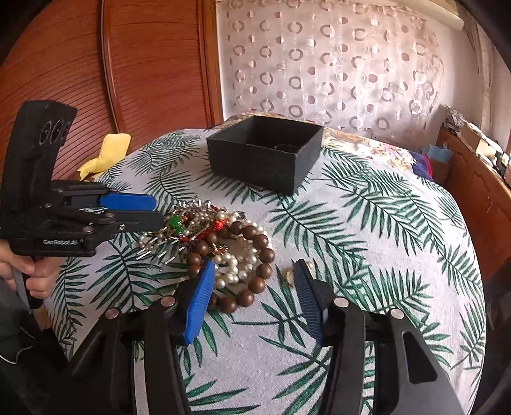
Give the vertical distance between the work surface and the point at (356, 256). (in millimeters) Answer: Its height is 0 millimeters.
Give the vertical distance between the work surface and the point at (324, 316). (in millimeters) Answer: It's 67 millimeters up.
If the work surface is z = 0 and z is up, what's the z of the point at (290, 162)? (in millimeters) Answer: It's 46 millimeters up.
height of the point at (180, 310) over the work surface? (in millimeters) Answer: Its height is 68 millimeters.
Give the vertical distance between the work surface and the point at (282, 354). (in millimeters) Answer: Its height is 0 millimeters.
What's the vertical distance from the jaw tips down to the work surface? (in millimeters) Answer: I'd estimate 32 millimeters.
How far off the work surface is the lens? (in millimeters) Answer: The camera is at 147 millimeters.
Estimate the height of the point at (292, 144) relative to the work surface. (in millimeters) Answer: Its height is 18 millimeters.
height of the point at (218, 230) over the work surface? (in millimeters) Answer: It's 17 millimeters up.
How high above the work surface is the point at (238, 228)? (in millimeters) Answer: Its height is 17 millimeters.
